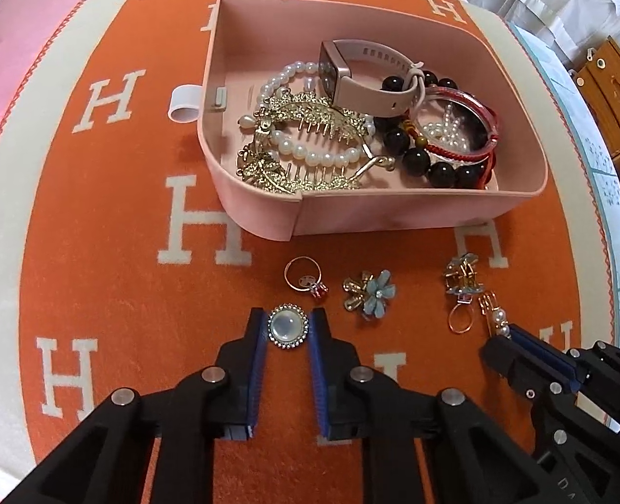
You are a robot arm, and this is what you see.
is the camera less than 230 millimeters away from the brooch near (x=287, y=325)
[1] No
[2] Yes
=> [2]
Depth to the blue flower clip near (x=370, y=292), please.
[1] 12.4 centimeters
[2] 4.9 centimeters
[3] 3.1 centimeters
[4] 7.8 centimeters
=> [1]
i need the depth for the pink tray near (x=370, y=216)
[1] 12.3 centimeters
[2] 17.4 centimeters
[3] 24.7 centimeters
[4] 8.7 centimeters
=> [1]
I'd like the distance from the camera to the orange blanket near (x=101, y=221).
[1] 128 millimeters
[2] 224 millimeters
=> [1]
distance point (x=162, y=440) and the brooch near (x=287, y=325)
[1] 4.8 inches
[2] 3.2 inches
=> [2]
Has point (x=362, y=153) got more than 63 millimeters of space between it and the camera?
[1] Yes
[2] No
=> [1]
